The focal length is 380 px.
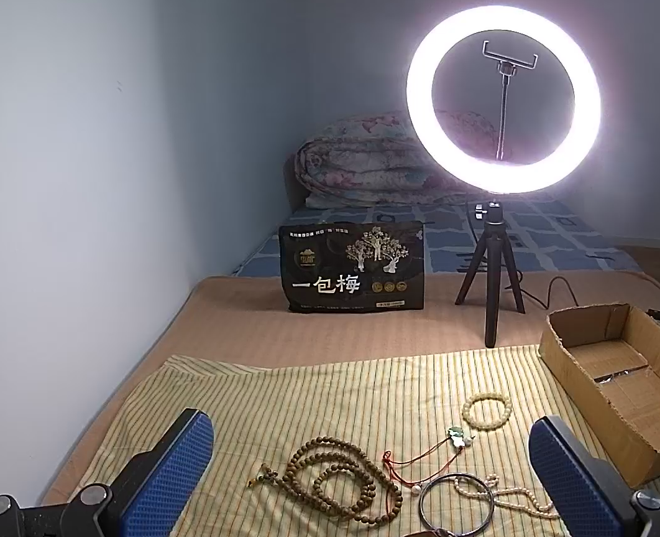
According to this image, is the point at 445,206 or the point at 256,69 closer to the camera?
the point at 256,69

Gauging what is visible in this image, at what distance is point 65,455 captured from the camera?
0.378 metres

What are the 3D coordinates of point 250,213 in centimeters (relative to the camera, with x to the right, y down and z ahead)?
(-22.2, -15.3, 104.2)

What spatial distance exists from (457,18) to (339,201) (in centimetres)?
95.0

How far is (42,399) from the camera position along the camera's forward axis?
365 mm

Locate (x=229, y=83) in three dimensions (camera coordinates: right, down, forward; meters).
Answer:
(-0.267, -0.479, 0.888)

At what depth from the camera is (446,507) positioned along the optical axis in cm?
28.7

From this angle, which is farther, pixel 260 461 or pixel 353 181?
pixel 353 181

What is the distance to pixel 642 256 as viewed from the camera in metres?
1.495

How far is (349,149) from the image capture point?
125.5cm

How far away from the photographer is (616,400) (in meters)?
0.349

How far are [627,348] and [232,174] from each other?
918 mm

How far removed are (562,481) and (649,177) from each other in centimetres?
220.3

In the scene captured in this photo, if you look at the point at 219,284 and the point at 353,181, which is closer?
the point at 219,284

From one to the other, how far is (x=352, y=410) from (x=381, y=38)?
5.250 feet

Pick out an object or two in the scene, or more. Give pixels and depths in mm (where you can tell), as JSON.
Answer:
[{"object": "white bead string", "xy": [521, 497]}, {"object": "red-cord jade pendant", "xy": [457, 438]}, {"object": "black bag", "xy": [353, 276], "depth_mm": 626}, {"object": "tripod", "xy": [493, 271], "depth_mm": 517}, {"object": "brown bead necklace", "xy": [344, 481]}, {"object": "pale bead bracelet", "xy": [487, 413]}]

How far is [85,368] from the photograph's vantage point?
45.4 centimetres

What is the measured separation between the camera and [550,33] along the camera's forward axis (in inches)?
13.84
